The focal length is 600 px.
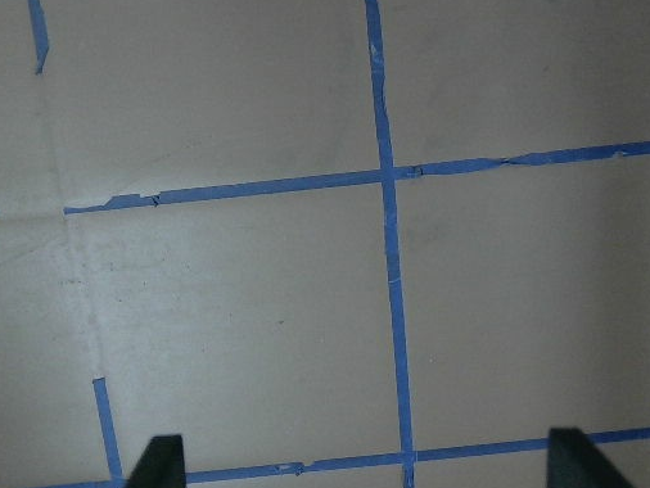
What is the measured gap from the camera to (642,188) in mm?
469

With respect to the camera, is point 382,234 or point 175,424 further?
point 175,424

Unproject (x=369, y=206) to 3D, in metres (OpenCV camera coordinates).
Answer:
(0.035, -0.030, 0.466)

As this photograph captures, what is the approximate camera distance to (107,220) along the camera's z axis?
18.25 inches

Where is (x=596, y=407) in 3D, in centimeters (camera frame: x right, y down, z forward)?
(22.8, 13.8, 50.8)

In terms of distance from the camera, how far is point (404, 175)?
46.2 centimetres

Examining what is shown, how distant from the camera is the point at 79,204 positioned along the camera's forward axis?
46.1 centimetres

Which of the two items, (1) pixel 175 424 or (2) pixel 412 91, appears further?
(1) pixel 175 424

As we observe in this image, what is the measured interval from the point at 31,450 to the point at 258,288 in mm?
240

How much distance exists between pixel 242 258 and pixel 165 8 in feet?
0.64

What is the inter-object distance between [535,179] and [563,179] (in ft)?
0.07

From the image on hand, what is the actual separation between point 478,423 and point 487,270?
13.3cm

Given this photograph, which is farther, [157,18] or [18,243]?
[18,243]

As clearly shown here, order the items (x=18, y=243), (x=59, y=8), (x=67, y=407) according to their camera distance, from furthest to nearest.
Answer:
(x=67, y=407)
(x=18, y=243)
(x=59, y=8)

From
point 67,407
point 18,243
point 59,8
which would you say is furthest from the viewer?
point 67,407

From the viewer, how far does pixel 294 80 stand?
444 millimetres

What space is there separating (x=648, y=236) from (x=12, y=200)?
0.50 meters

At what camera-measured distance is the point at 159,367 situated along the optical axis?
1.610 feet

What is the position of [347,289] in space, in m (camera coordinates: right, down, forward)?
(0.018, 0.037, 0.480)

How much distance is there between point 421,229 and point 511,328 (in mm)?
112

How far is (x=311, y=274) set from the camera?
477 millimetres

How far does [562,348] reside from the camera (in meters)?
0.50

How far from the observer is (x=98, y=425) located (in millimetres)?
500
